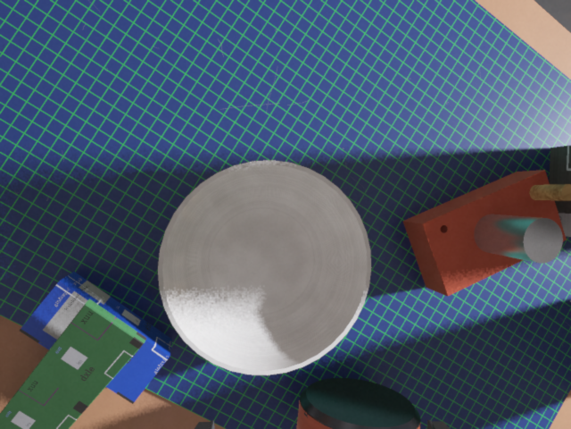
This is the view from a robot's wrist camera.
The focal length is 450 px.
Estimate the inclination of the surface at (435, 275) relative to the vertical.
around 1 deg

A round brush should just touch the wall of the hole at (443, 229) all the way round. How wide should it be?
around 0.6 cm

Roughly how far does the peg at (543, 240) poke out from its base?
around 5.3 cm

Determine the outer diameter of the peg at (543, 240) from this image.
around 3.0 cm

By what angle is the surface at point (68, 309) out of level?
around 0 deg

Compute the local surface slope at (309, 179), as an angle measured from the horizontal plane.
around 64 deg

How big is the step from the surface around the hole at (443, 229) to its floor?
around 0.8 cm

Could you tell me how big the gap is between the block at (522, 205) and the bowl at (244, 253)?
around 4.6 cm

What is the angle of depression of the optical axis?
around 78 deg

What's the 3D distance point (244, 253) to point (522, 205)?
around 21.9 cm

